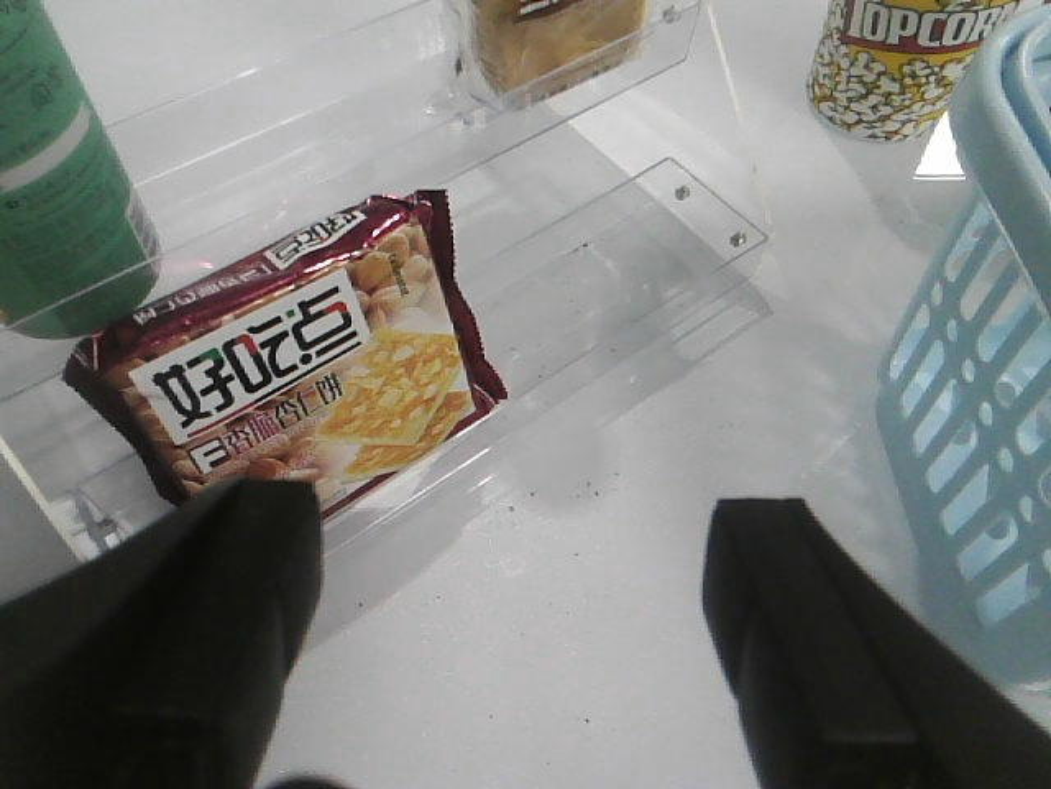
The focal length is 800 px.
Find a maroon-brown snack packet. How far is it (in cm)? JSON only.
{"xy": [322, 360], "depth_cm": 30.4}
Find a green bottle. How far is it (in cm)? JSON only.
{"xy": [74, 226], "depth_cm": 26.4}
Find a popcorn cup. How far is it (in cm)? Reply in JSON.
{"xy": [889, 66], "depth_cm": 47.9}
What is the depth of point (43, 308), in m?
0.280
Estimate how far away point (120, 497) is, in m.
0.363
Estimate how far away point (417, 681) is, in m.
0.333
